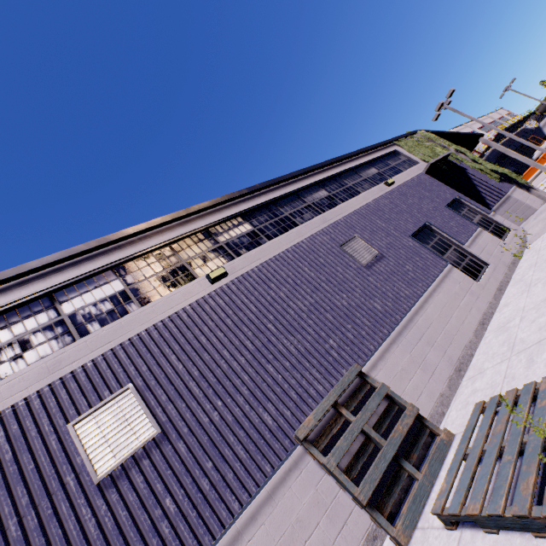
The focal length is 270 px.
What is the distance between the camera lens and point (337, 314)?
6684 millimetres

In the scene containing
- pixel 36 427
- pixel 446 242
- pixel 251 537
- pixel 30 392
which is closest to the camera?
pixel 251 537

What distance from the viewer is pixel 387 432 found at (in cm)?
512

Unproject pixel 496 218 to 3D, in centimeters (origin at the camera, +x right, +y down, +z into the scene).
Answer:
(951, -231, 1164)

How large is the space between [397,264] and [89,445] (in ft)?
27.4

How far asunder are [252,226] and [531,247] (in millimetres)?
10165

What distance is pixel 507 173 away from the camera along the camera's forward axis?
566 inches

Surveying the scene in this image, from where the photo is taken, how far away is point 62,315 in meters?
5.48

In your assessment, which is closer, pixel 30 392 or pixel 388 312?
pixel 30 392

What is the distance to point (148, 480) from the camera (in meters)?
4.02

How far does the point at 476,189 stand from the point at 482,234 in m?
5.63

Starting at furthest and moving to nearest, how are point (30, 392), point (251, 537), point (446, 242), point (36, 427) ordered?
point (446, 242)
point (30, 392)
point (36, 427)
point (251, 537)

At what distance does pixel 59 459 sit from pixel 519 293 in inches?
418

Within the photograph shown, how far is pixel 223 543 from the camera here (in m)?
3.76

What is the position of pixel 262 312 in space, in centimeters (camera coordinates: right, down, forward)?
(-25, 91, 629)

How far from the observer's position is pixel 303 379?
5469mm

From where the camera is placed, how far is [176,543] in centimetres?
367

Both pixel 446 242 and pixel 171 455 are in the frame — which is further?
pixel 446 242

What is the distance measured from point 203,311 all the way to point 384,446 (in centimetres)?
419

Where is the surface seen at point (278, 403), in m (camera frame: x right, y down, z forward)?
(0.10, 2.42, 5.08)

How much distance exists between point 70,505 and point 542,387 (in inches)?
251

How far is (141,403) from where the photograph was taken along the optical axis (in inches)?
181

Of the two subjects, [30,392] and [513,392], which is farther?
[30,392]
